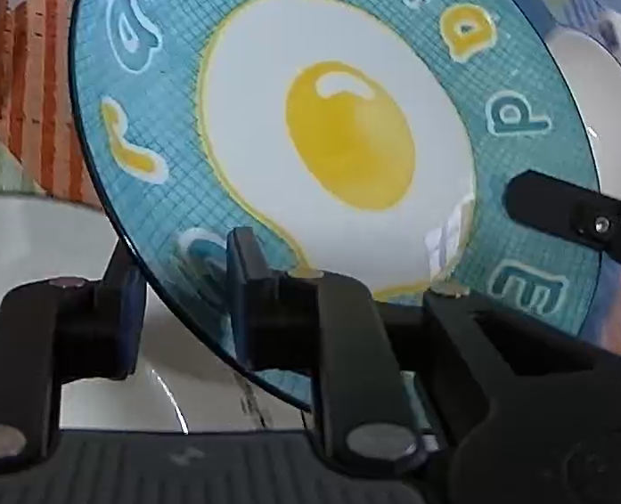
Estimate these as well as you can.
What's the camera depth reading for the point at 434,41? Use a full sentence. Along the camera's viewing axis, the point at 434,41 is 9.5 inches out.
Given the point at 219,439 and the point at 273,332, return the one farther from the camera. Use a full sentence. From the camera's viewpoint, the farther of the point at 219,439 and the point at 273,332 is the point at 273,332.
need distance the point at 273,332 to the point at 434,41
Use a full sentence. The 3D distance between the point at 273,332 and the point at 434,41 comes to 6.6 inches.
